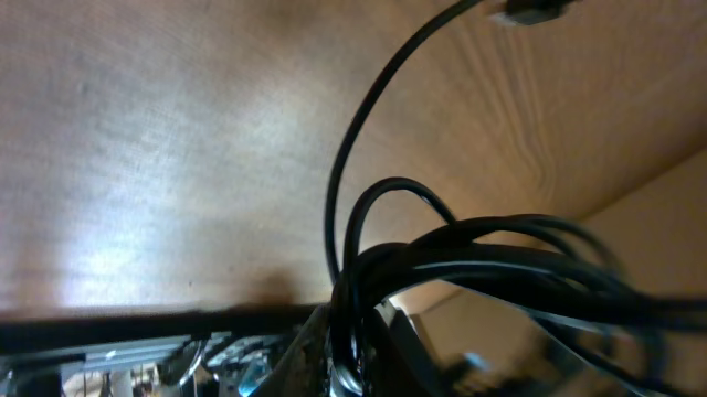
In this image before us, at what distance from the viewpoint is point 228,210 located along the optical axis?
232mm

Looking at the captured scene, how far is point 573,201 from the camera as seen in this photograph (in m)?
0.580

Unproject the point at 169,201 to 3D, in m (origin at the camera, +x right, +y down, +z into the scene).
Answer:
(-0.105, 0.001, 0.203)

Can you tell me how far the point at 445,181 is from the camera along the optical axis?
0.327 meters

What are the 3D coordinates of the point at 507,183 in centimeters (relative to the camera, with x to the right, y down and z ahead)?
(16.8, -1.7, 39.3)

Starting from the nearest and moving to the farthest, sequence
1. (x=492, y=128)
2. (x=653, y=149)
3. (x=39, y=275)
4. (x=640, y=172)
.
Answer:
(x=39, y=275) < (x=492, y=128) < (x=653, y=149) < (x=640, y=172)

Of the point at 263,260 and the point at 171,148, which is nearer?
the point at 171,148

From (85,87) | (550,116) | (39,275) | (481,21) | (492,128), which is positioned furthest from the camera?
(550,116)

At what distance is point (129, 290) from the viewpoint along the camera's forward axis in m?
0.263

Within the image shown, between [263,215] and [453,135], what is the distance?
0.495ft

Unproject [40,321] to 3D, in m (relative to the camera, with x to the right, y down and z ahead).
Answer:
(-0.219, 0.085, 0.247)

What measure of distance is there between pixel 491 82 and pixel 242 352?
1.191 feet

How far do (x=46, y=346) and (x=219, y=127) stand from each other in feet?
0.693

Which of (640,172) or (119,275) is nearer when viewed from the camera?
(119,275)

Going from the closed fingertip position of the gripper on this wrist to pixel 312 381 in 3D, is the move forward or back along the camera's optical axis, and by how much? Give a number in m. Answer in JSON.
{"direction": "back", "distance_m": 0.035}

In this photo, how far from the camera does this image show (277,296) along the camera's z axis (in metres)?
0.390

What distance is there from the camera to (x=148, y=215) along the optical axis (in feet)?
0.674

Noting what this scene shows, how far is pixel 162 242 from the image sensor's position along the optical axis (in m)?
0.231

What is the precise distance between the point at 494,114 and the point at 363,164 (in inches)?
4.19

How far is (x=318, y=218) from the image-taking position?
29.0 centimetres

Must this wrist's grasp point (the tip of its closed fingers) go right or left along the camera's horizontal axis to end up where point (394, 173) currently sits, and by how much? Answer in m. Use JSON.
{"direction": "right", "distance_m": 0.032}

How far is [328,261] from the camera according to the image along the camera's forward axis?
1.158ft

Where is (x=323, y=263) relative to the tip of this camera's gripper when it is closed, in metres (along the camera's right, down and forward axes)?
(-0.031, 0.031, 0.269)

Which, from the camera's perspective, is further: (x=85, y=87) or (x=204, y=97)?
(x=204, y=97)

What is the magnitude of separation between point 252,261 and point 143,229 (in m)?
0.105

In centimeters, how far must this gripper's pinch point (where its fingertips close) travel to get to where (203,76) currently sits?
11.9

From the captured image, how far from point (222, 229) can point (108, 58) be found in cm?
13.9
